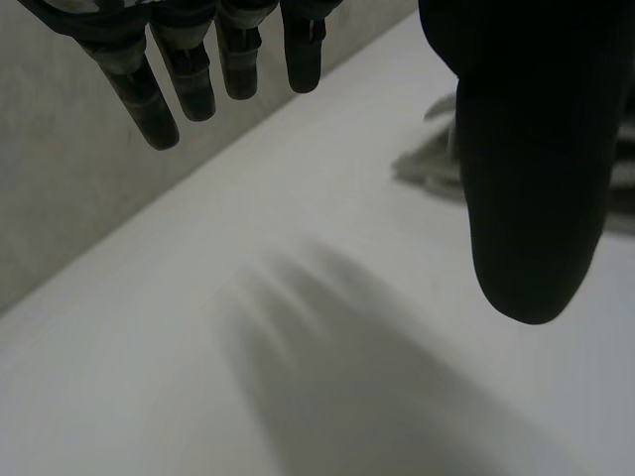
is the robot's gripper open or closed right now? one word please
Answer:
open
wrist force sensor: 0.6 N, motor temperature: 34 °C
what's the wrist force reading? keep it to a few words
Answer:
0.6 N
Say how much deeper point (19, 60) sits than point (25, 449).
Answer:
8.6 inches
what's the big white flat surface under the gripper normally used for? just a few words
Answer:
putting things on
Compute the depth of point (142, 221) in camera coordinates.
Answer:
22.4 inches
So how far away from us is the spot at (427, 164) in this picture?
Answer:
11.5 inches
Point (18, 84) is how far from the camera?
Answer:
19.7 inches
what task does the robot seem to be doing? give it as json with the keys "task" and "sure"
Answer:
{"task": "maybe reaching toward a greyish, fabric-like item on a white surface", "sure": false}
